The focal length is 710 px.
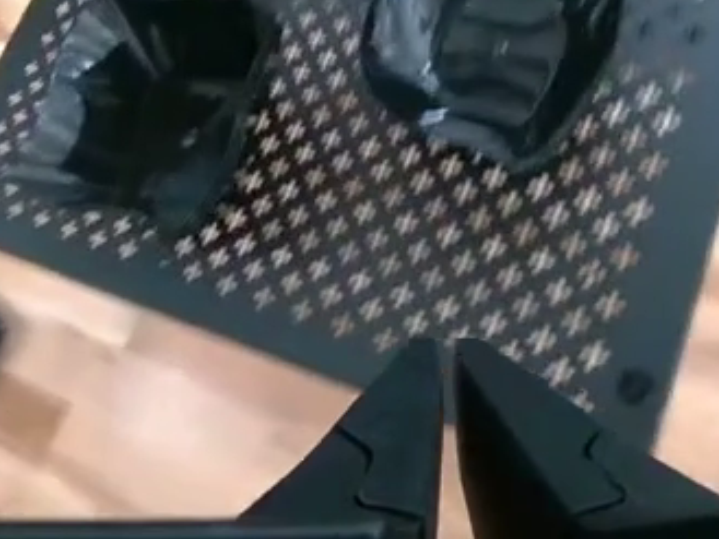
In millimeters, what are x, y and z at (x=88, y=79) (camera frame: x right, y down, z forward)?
(-108, -76, 283)

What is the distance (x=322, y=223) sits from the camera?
25.4 centimetres

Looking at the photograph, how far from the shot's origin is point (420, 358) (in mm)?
97

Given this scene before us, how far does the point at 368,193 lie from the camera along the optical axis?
252 mm

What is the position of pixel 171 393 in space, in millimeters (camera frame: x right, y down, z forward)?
(-111, 74, 430)

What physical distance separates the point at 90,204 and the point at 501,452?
246 mm

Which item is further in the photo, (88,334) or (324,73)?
(88,334)

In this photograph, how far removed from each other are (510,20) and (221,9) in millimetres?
102

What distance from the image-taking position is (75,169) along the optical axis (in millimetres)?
288

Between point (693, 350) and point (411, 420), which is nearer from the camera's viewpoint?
point (411, 420)

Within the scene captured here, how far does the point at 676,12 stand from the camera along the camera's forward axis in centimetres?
23.2

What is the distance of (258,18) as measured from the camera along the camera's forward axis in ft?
0.79

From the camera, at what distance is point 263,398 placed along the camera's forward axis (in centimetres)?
41.0

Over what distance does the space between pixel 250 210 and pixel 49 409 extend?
269 millimetres

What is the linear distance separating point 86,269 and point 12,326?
0.24m

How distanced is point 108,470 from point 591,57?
1.181 feet

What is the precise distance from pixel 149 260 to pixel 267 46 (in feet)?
0.31

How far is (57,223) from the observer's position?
294 millimetres

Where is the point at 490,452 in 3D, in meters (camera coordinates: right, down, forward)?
(0.015, 0.021, 0.082)

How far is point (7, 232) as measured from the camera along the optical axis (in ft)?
0.99

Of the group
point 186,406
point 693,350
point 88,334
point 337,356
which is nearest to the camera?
point 337,356

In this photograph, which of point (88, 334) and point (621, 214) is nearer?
point (621, 214)

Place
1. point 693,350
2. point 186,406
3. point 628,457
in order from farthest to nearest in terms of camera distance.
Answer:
point 186,406 > point 693,350 > point 628,457
